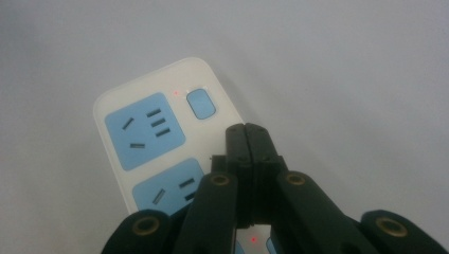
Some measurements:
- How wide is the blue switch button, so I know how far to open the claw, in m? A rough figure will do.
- 0.01 m
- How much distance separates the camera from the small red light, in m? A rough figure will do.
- 0.13 m
